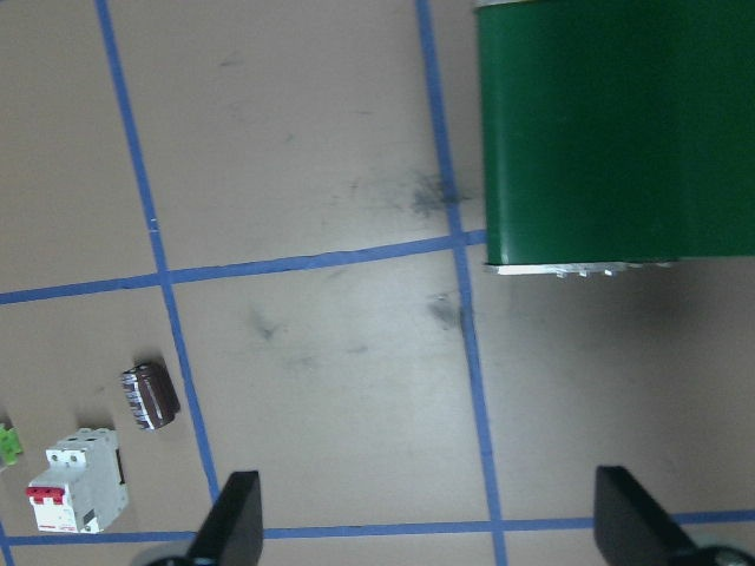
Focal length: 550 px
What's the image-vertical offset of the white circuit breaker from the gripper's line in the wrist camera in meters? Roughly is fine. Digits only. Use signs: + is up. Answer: -0.14
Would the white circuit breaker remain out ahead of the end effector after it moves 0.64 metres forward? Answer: no
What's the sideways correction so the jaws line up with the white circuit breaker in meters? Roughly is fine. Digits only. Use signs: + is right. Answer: -0.25
